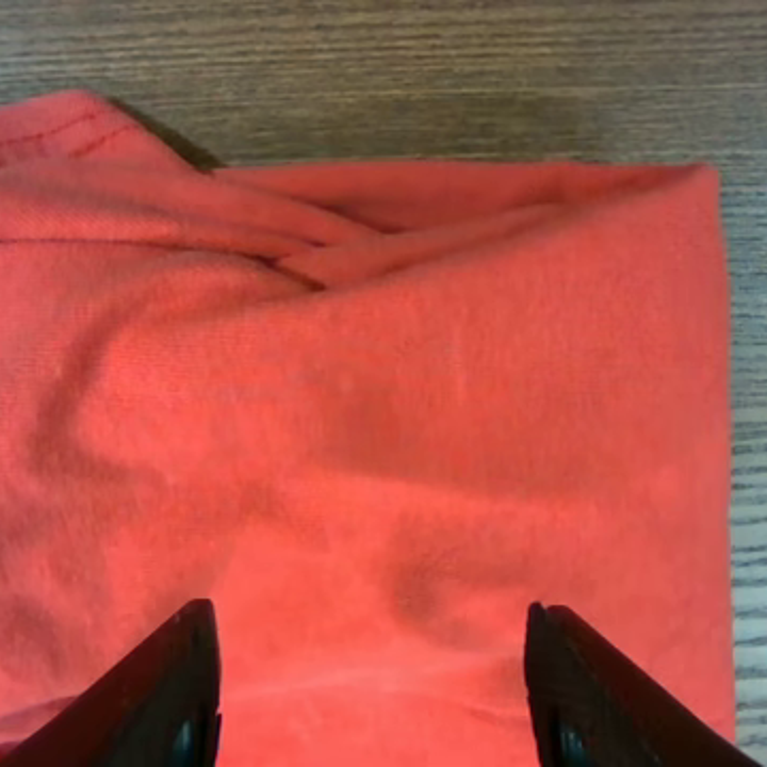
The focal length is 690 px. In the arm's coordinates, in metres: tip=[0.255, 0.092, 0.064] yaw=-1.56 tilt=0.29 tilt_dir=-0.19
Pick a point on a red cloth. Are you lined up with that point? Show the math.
Red cloth: pixel (122, 384)
Where the gripper would land: (375, 522)
Error right in the image ≈ -0.049 m
Error up in the image ≈ 0.029 m
Image right, in the arm's axes = (cos(yaw), sin(yaw)) = (cos(-1.56), sin(-1.56)) = (0.011, -1.000)
Image up, in the arm's axes = (-sin(yaw), cos(yaw)) = (1.000, 0.011)
Move = error right × image right + error up × image up = -0.049 × (0.011, -1.000) + 0.029 × (1.000, 0.011) = (0.028, 0.049) m
Goal = tip + move = (0.255, 0.092) + (0.028, 0.049) = (0.283, 0.141) m
Length of the move = √(0.028² + 0.049²) = 0.056 m
Lined up (within 0.02 m)? 0.056 ≥ 0.02, so no
